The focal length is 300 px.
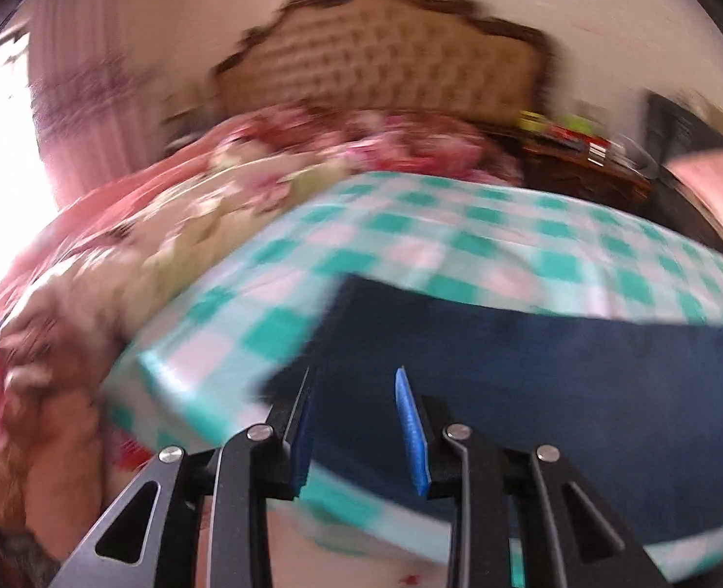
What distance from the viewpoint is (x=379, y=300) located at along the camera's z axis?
24.0cm

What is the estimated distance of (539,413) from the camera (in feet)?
0.546

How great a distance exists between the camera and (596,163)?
0.786 meters

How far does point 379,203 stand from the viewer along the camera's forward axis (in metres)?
0.453

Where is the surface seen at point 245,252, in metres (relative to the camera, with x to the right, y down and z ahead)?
(-0.160, -0.058, 0.390)

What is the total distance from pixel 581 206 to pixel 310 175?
533 mm

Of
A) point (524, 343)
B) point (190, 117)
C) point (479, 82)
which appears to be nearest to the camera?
point (524, 343)

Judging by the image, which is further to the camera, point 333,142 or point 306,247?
point 333,142

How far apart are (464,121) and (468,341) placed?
4.498ft

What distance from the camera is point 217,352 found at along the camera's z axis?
0.767ft

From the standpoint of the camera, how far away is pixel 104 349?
279 millimetres

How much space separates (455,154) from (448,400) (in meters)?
0.853

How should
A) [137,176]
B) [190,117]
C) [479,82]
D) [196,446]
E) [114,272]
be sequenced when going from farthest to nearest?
[190,117] > [479,82] > [137,176] > [114,272] > [196,446]

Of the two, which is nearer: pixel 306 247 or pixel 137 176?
pixel 306 247

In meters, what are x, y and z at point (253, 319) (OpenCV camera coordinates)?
(-0.099, 0.023, 0.262)

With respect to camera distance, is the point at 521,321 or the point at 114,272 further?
the point at 114,272

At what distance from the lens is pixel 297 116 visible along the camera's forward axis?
1.257 metres

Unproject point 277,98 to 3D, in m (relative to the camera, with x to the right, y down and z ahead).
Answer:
(-0.508, -1.198, 1.503)

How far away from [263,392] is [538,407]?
0.194 meters

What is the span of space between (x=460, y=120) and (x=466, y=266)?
1253mm

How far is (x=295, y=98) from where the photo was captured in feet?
4.823

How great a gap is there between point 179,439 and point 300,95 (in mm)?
1779

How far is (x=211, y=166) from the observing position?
2.787 ft
